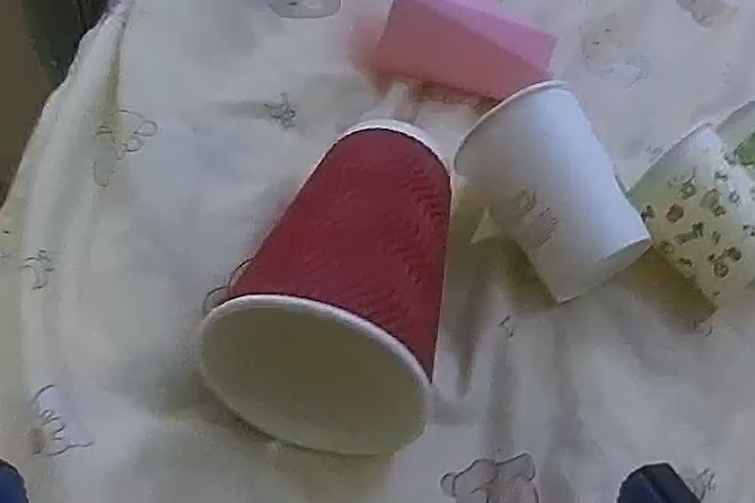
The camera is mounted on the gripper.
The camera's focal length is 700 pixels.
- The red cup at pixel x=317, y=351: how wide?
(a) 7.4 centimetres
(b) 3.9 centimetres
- a
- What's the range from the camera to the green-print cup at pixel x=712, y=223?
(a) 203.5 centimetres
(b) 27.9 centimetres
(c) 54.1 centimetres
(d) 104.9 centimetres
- b
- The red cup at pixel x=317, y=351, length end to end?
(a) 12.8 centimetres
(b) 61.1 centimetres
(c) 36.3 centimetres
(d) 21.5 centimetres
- a
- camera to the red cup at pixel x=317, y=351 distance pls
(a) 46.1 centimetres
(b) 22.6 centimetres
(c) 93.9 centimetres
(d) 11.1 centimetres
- b
